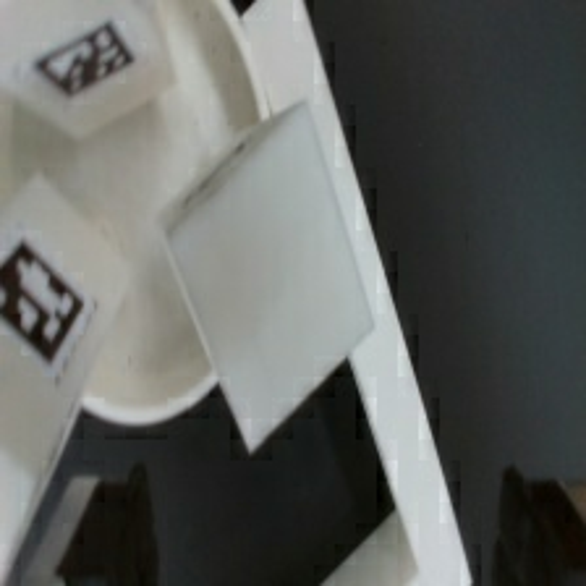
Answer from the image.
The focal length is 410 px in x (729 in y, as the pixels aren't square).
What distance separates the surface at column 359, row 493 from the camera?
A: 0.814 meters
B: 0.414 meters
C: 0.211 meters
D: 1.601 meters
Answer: C
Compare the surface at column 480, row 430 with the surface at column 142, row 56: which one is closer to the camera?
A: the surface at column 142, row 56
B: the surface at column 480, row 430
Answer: A
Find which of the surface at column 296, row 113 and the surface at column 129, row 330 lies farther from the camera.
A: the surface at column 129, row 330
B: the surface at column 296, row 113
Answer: A
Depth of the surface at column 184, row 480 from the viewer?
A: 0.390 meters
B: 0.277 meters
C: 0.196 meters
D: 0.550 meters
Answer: C
